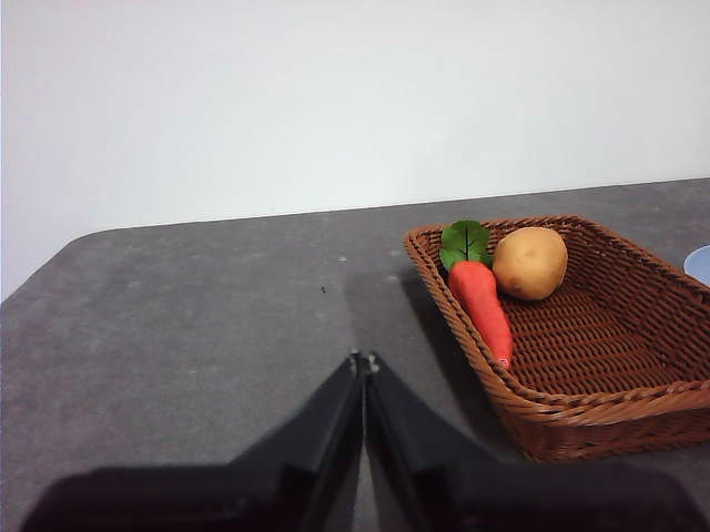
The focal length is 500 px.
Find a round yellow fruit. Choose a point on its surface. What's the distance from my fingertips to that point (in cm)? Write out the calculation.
Where the fingertips would meet: pixel (363, 368), depth ~ 13.3 cm
Round yellow fruit: pixel (530, 255), depth ~ 44.0 cm
Forward = object depth - fingertip depth = 44.0 - 13.3 = 30.7 cm
Right of the fingertips ~ 14.6 cm
Down from the fingertips ~ -3.7 cm
Distance = sqrt(forward**2 + right**2 + down**2) = sqrt(30.7**2 + 14.6**2 + (-3.7)**2) = 34.2 cm
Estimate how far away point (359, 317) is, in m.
0.477
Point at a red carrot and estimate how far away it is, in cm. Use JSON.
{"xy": [472, 279], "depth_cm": 43.4}
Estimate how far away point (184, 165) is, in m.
0.733
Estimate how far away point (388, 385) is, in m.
0.109
